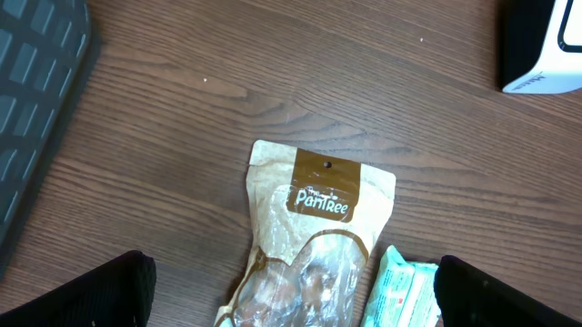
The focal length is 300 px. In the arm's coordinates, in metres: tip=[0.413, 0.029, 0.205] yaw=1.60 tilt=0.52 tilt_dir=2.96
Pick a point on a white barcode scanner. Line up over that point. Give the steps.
White barcode scanner: pixel (542, 31)
Going straight down, the gripper lands at: (267, 209)
Error right in the image ≈ 0.252 m
Error up in the image ≈ 0.170 m
Image right, in the arm's axes = (cos(yaw), sin(yaw)) = (cos(1.60), sin(1.60)) = (-0.029, 1.000)
Image up, in the arm's axes = (-sin(yaw), cos(yaw)) = (-1.000, -0.029)
Move = error right × image right + error up × image up = 0.252 × (-0.029, 1.000) + 0.170 × (-1.000, -0.029) = (-0.177, 0.247) m
Target = tip + move = (0.413, 0.029) + (-0.177, 0.247) = (0.236, 0.276) m
Length of the move = √((-0.177)² + 0.247²) = 0.304 m
Lined up before moving (within 0.02 m)? 0.304 ≥ 0.02, so no
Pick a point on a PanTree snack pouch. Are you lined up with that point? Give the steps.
PanTree snack pouch: pixel (322, 195)
Going straight down, the gripper lands at: (267, 209)
Error right in the image ≈ 0.052 m
Error up in the image ≈ 0.012 m
Image right, in the arm's axes = (cos(yaw), sin(yaw)) = (cos(1.60), sin(1.60)) = (-0.029, 1.000)
Image up, in the arm's axes = (-sin(yaw), cos(yaw)) = (-1.000, -0.029)
Move = error right × image right + error up × image up = 0.052 × (-0.029, 1.000) + 0.012 × (-1.000, -0.029) = (-0.014, 0.052) m
Target = tip + move = (0.413, 0.029) + (-0.014, 0.052) = (0.399, 0.081) m
Length of the move = √((-0.014)² + 0.052²) = 0.054 m
Lined up (within 0.02 m)? 0.054 ≥ 0.02, so no
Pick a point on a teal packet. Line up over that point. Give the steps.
Teal packet: pixel (403, 307)
Going straight down, the gripper lands at: (267, 209)
Error right in the image ≈ 0.135 m
Error up in the image ≈ -0.097 m
Image right, in the arm's axes = (cos(yaw), sin(yaw)) = (cos(1.60), sin(1.60)) = (-0.029, 1.000)
Image up, in the arm's axes = (-sin(yaw), cos(yaw)) = (-1.000, -0.029)
Move = error right × image right + error up × image up = 0.135 × (-0.029, 1.000) + (-0.097) × (-1.000, -0.029) = (0.093, 0.138) m
Target = tip + move = (0.413, 0.029) + (0.093, 0.138) = (0.506, 0.167) m
Length of the move = √(0.093² + 0.138²) = 0.166 m
Lined up before moving (within 0.02 m)? 0.166 ≥ 0.02, so no
